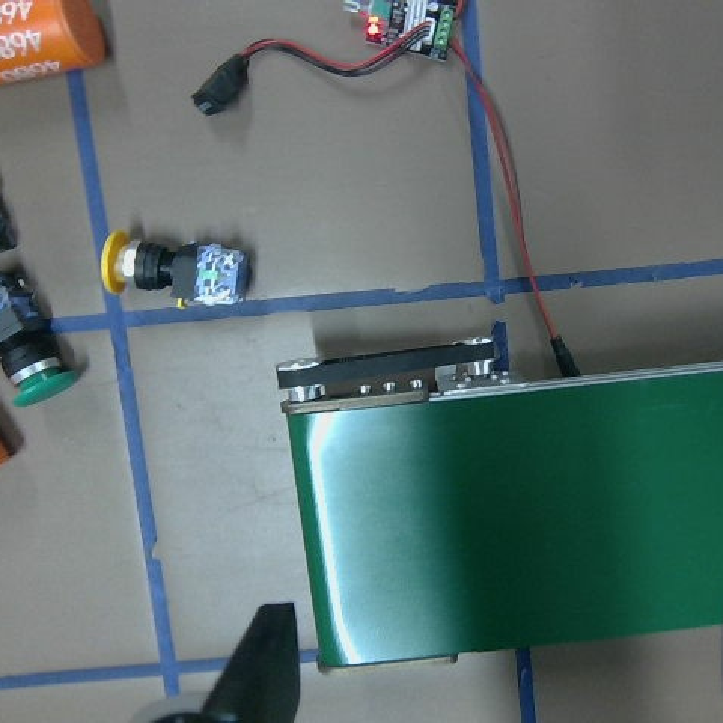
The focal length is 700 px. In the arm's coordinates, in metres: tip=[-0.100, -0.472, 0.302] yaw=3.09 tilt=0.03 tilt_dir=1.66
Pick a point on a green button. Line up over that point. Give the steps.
Green button: at (18, 353)
Going straight down, the gripper lands at: (471, 409)
Gap right in the image: about -0.288 m
Gap up in the image: about 0.027 m
Image right, in the arm's axes = (cos(yaw), sin(yaw)) = (cos(3.09), sin(3.09)) = (-0.999, 0.052)
Image up, in the arm's axes = (-sin(yaw), cos(yaw)) = (-0.052, -0.999)
Move = gap right * image right + gap up * image up = -0.288 * (-0.999, 0.052) + 0.027 * (-0.052, -0.999) = (0.286, -0.042) m
New position = tip + move = (-0.100, -0.472) + (0.286, -0.042) = (0.186, -0.514) m
Distance to move = sqrt(0.286^2 + (-0.042)^2) = 0.289 m
Lined up before the move (within 0.02 m)? 0.289 >= 0.02, so no
